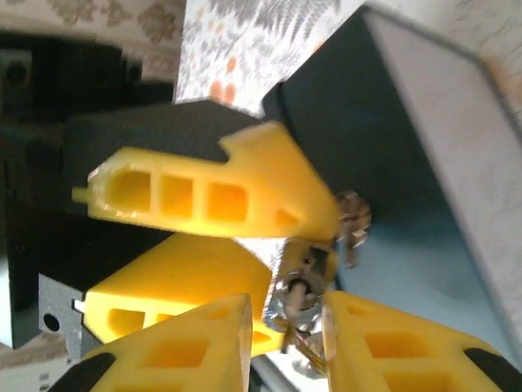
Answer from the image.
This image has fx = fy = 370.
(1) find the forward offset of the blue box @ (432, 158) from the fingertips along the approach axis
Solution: 2.0 inches.
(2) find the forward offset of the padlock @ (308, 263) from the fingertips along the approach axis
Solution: 0.3 inches.
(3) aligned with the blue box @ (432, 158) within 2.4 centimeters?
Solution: No.
